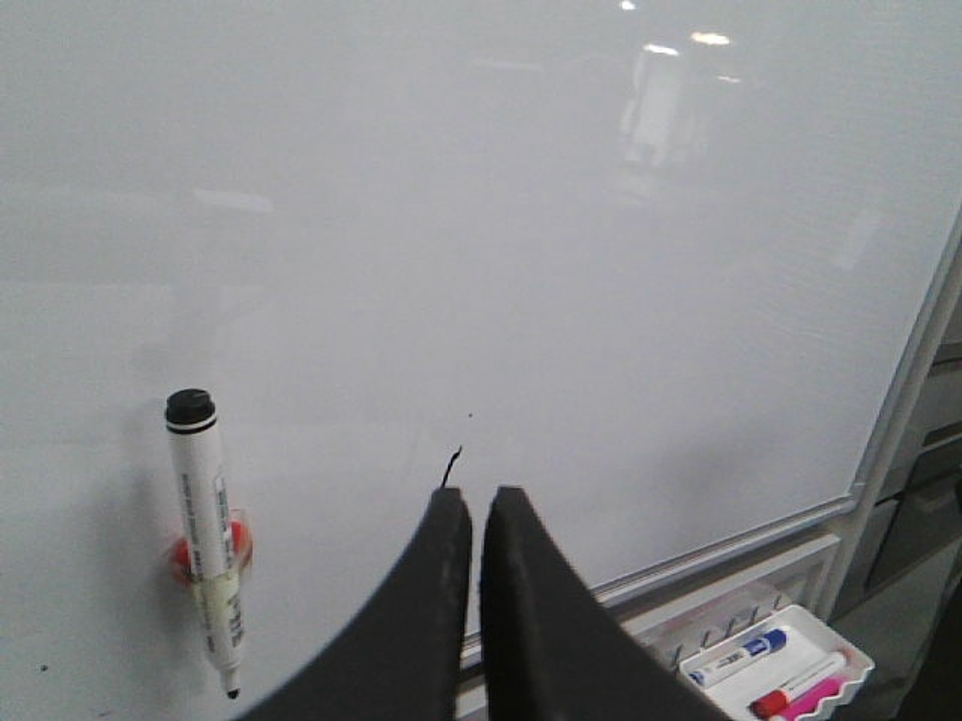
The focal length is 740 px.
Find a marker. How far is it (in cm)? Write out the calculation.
Pixel: (191, 413)
Edge pixels: (188, 547), (231, 540)
Apparent span = √((231 - 188)² + (547 - 540)²) = 44 px
True span ≈ 1.5 cm
Depth = focal length · true span / apparent span = 740 · 1.5 / 44 = 25.2 cm
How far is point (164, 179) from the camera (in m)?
0.225
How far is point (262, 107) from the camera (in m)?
0.235
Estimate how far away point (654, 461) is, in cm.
46.2
